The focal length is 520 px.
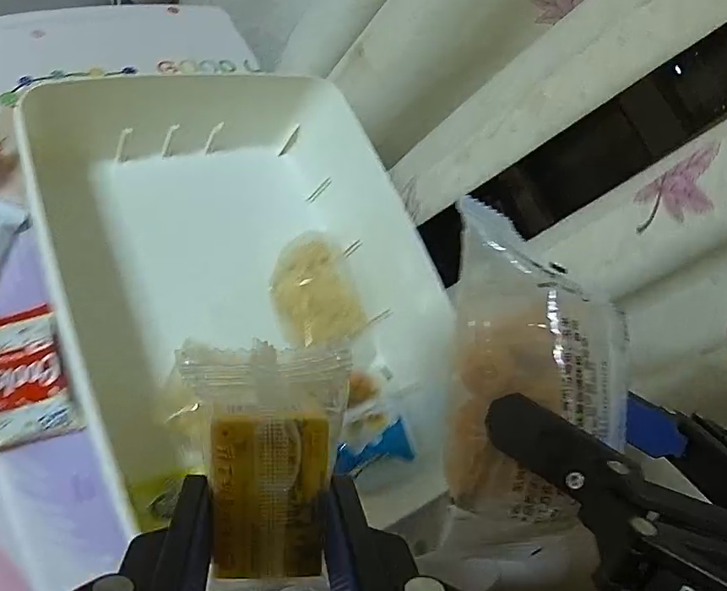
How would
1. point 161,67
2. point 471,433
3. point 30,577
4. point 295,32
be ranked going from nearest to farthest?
point 471,433 → point 30,577 → point 161,67 → point 295,32

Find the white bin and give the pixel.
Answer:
(60, 262)

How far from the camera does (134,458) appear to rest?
28.1cm

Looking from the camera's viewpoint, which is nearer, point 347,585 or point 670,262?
point 347,585

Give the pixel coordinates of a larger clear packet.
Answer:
(524, 372)

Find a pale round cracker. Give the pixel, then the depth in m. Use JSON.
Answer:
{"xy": [317, 288], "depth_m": 0.375}

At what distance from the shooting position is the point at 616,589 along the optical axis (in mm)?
97

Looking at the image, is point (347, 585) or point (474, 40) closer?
point (347, 585)

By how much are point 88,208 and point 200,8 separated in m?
0.314

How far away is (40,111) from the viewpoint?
0.270m

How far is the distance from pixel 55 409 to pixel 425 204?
0.301m

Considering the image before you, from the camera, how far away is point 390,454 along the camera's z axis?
0.370m

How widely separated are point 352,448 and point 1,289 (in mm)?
260

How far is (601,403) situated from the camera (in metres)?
0.176

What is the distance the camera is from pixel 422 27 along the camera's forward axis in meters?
0.359

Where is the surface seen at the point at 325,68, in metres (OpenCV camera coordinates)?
(-0.028, -0.219, 0.470)

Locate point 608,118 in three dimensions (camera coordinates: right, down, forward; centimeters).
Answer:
(26.9, -19.3, 49.5)

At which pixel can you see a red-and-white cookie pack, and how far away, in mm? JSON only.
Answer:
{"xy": [18, 381], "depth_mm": 246}

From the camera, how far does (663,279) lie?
1.085ft

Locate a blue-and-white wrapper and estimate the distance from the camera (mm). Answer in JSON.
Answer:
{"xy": [377, 443], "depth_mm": 361}

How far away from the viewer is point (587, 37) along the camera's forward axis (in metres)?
0.268

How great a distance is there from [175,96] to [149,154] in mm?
60

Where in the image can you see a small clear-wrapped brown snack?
(270, 456)
